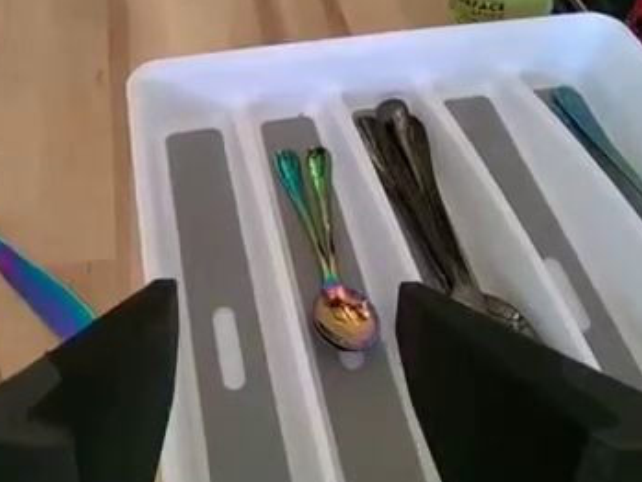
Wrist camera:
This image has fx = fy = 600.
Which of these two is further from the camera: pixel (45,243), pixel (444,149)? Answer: pixel (444,149)
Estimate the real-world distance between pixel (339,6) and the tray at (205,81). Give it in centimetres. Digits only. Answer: 15.7
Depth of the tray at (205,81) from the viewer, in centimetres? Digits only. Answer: 34.6
